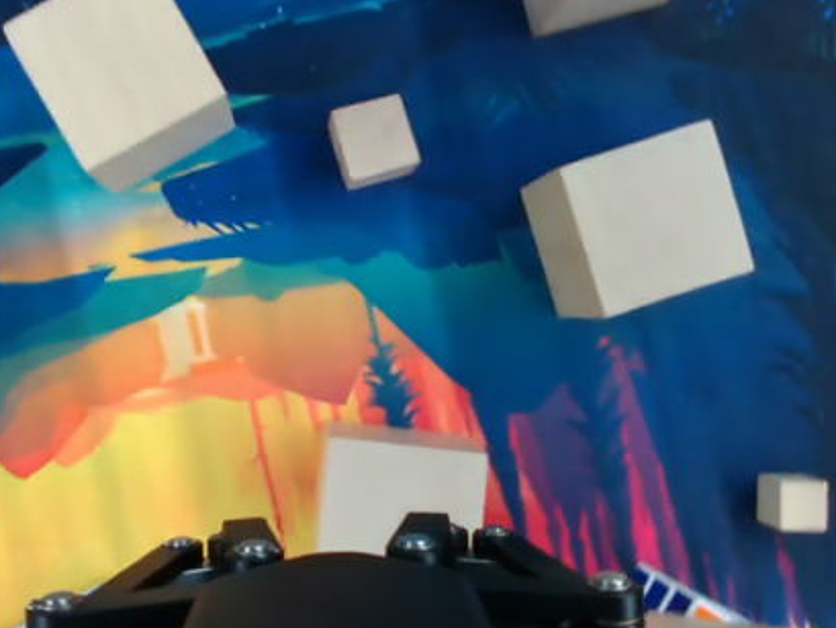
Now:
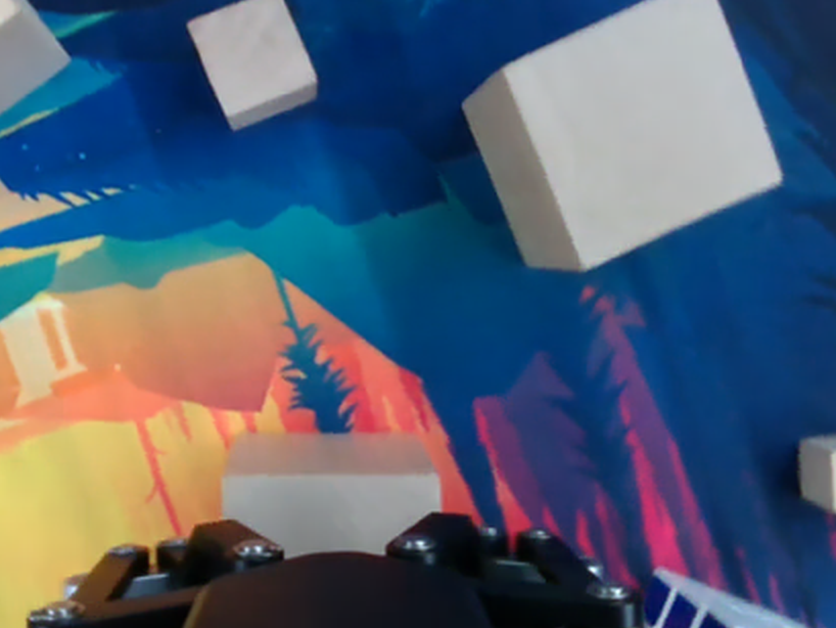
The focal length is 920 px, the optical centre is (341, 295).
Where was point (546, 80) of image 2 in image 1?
[591, 180]
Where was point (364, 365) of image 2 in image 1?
[427, 378]
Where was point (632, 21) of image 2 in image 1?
[655, 144]
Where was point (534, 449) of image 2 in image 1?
[551, 458]
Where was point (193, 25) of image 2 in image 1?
[335, 113]
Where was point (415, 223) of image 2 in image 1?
[477, 275]
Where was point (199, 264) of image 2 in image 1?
[311, 288]
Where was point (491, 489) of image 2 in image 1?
[517, 488]
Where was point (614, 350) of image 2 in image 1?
[620, 388]
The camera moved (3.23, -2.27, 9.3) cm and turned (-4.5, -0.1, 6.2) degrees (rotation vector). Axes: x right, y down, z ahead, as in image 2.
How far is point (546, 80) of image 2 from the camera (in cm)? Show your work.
In image 1: (591, 180)
Lens distortion: small
With the camera's turn undone = (591, 180) rotated by (4.5, 0.1, -6.2) degrees = (578, 79)
Shift in x = 578 - 546 = 32 px
Pixels from centre = 578 - 341 = 237 px
Depth = (focal length × move right - pixels from centre × move ahead) / shift = (920 × 3.23 - 237 × 9.3) / 32 = (2971.6 - 2204.1) / 32 = 767.5 / 32 = 24.0 cm
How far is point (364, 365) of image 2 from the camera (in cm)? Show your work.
In image 1: (427, 378)
Lens distortion: small
With the camera's turn undone = (427, 378) rotated by (4.5, 0.1, -6.2) degrees = (433, 296)
Shift in x = 433 - 364 = 69 px
Pixels from centre = 433 - 341 = 92 px
Depth = (focal length × move right - pixels from centre × move ahead) / shift = (920 × 3.23 - 92 × 9.3) / 69 = (2971.6 - 855.6) / 69 = 2116 / 69 = 30.7 cm
